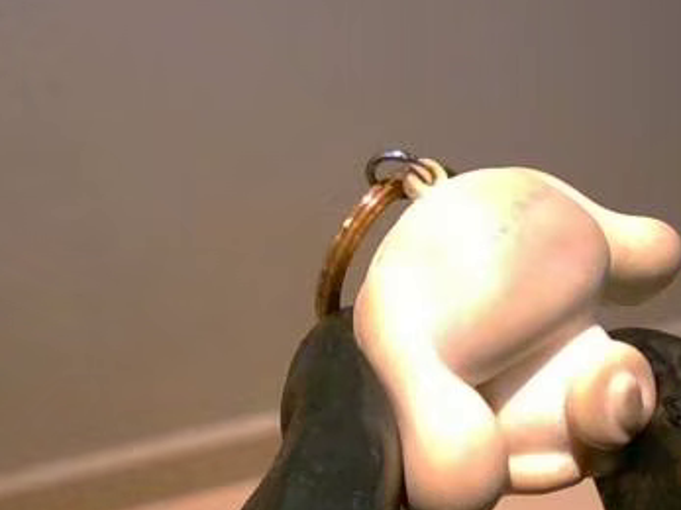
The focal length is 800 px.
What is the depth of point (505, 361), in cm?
8.2
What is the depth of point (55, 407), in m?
0.84
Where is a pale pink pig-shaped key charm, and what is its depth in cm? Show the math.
Pixel: (515, 397)
Opposite edges: (482, 170), (576, 479)
Apparent size = sqrt((576 - 482)**2 + (479 - 170)**2) = 323 px
True size ~ 3.5 cm
Depth = focal length * true size / apparent size = 800 * 3.5 / 323 = 8.7 cm
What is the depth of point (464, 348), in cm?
8.0
